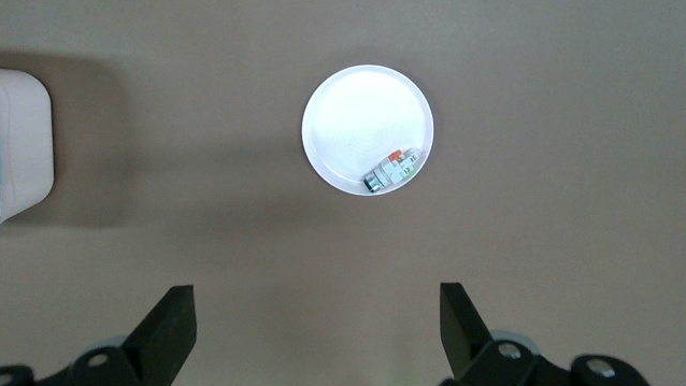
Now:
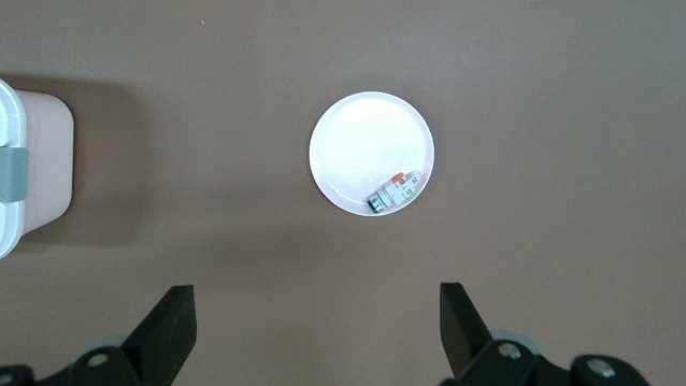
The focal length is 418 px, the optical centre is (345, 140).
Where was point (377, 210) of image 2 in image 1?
[374, 189]
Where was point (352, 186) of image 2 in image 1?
[347, 164]
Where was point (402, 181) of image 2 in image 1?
[400, 159]
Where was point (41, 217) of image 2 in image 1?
[21, 201]
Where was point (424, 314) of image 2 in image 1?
[421, 293]
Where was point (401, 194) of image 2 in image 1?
[399, 172]
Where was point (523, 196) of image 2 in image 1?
[525, 173]
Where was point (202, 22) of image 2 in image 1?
out of view
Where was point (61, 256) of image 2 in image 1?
[48, 239]
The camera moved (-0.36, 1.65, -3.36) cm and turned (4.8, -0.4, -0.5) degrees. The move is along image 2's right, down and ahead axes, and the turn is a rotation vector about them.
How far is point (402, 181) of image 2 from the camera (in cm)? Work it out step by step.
Same point in image 1: (400, 159)
Lens distortion: small
Corrected for the turn = (400, 159) rotated by (-4.8, 0.4, 0.5) degrees = (403, 195)
Disparity in y = 195 - 181 = 14 px
Pixels from centre = 195 - 140 = 55 px
Depth = (focal length * move down - pixels from centre * move ahead) / disparity = (418 * 1.65 - 55 * (-3.36)) / 14 = (689.7 - (-184.8)) / 14 = 874.5 / 14 = 62.5 cm
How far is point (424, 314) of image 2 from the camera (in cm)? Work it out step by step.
Same point in image 1: (421, 293)
Lens distortion: small
Corrected for the turn = (421, 293) rotated by (-4.8, 0.4, 0.5) degrees = (425, 335)
Disparity in y = 335 - 314 = 21 px
Pixels from centre = 335 - 140 = 195 px
Depth = (focal length * move down - pixels from centre * move ahead) / disparity = (418 * 1.65 - 195 * (-3.36)) / 21 = (689.7 - (-655.2)) / 21 = 1344.9 / 21 = 64.0 cm
